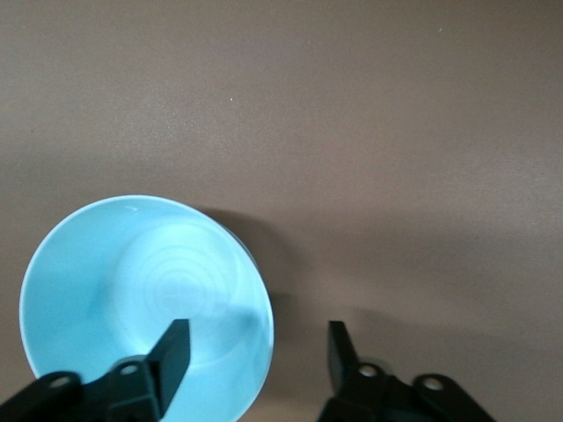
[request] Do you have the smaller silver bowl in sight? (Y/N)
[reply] N
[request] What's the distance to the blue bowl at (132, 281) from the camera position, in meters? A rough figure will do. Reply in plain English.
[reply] That's 0.19 m.
